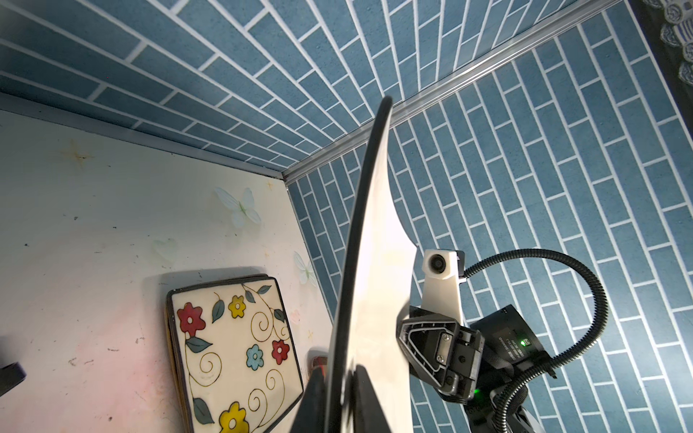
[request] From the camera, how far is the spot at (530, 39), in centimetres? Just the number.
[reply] 54.1
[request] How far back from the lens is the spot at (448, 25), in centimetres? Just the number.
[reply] 42.5
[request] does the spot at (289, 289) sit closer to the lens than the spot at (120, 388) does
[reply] No
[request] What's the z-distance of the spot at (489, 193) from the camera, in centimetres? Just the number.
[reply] 59.7
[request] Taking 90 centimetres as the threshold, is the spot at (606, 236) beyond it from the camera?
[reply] No
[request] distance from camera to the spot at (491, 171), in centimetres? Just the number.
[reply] 59.2
